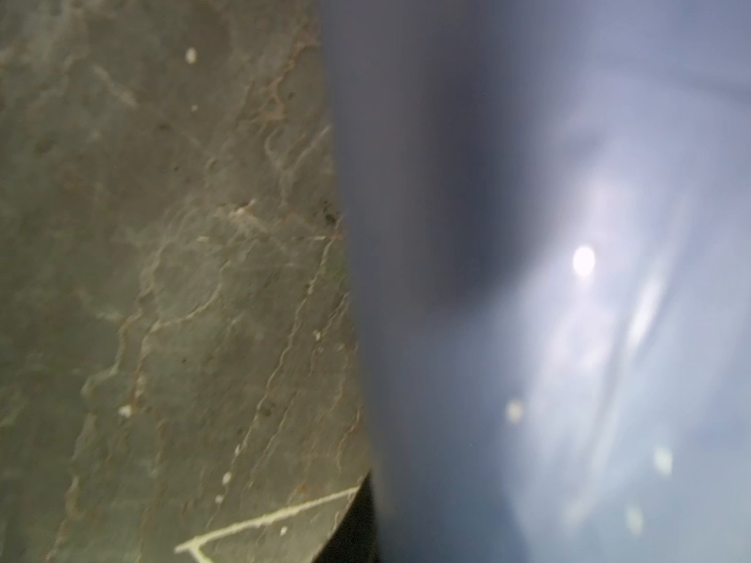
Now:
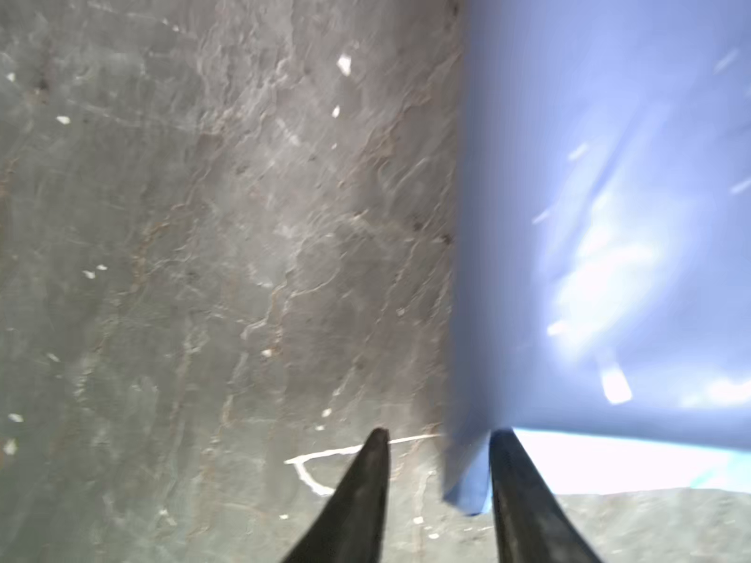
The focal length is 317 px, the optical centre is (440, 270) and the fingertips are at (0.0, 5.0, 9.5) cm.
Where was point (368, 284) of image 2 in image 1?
[268, 302]
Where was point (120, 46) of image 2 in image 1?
out of view
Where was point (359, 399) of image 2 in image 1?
[271, 454]
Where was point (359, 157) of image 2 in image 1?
[235, 124]
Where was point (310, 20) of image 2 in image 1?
out of view
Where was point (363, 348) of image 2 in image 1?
[269, 388]
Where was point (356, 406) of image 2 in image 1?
[266, 464]
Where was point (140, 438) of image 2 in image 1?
out of view
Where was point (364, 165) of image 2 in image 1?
[243, 135]
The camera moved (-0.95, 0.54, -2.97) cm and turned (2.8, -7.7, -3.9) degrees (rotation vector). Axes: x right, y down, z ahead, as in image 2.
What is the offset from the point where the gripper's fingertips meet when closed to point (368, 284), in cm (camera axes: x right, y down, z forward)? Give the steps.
Match in image 1: (268, 302)
Lens distortion: small
With the camera's turn undone = (268, 302) rotated by (-2.8, 7.7, 3.9) degrees = (317, 306)
Parallax in x = 317 − 368 = -51 px
Pixels from centre = 317 − 440 = -123 px
Depth = (focal length × move right − pixels from centre × move ahead) / parallax = (317 × (-0.95) − (-123) × (-2.97)) / (-51) = (-301.15 − 365.31) / (-51) = -666.46 / (-51) = 13.1 cm
Right of the camera = (x − centre x) × depth / focal length = (368 − 440) × 13.1 / 317 = -3.0 cm
Down from the camera = (y − centre y) × depth / focal length = (284 − 270) × 13.1 / 317 = 0.6 cm
Offset = (right, down, depth) − fingertips = (-3.0, 0.6, 13.1) − (0.0, 5.0, 9.5) = (-3.0, -4.4, 3.6) cm
Between the fingers? no
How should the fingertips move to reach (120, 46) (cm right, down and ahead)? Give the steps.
Match in image 1: out of view, so can't triangulate
Depth ≈ 12.3 cm
Right of the camera ≈ -12.5 cm
Down from the camera ≈ -8.2 cm
Offset = (right, down, depth) − fingertips = (-12.5, -8.2, 12.3) − (0.0, 5.0, 9.5) = (-12.5, -13.2, 2.8) cm
Between the fingers? no
